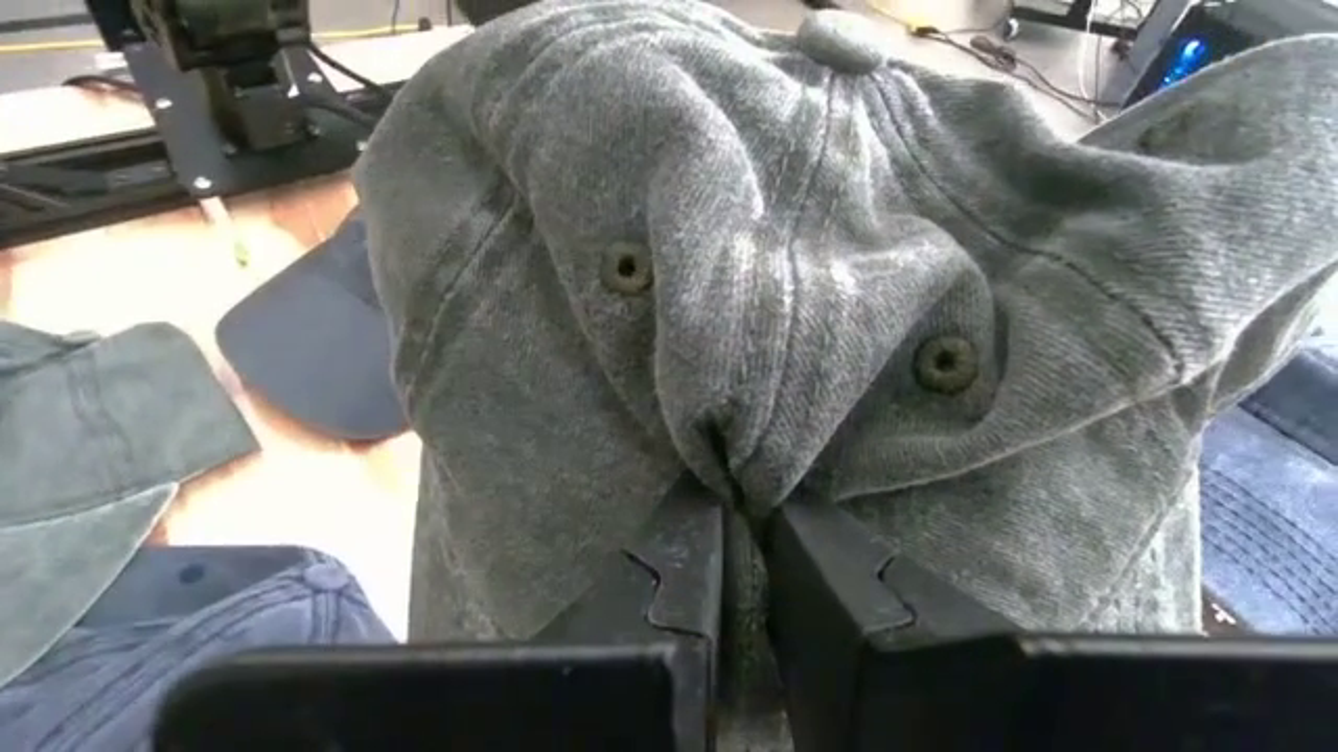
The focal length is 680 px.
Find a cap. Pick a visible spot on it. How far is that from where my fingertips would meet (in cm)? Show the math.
Where the fingertips would meet: at (747, 491), depth ~ 10.9 cm
Cap: at (764, 268), depth ~ 9.5 cm
Ahead = object depth - fingertip depth = 9.5 - 10.9 = -1.4 cm
Right of the fingertips ~ 0.1 cm
Down from the fingertips ~ -3.4 cm
Distance = sqrt(ahead**2 + right**2 + down**2) = sqrt((-1.4)**2 + 0.1**2 + (-3.4)**2) = 3.7 cm
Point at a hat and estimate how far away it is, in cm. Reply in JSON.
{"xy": [304, 335], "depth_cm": 37.9}
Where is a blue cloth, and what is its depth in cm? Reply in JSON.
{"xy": [159, 636], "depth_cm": 25.9}
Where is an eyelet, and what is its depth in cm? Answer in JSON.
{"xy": [946, 356], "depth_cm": 9.9}
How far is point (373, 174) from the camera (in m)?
0.12
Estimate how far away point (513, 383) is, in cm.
10.9
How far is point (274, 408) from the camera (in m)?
0.38
